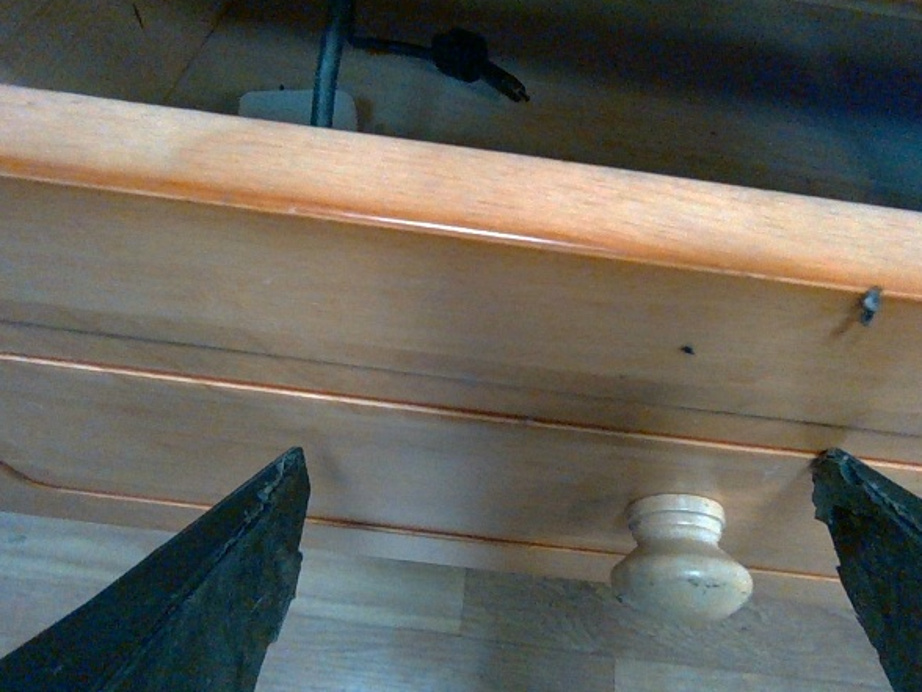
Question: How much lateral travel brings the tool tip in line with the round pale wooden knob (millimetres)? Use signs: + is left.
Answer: -20

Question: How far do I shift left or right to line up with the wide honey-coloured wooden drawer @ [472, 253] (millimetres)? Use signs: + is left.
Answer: 11

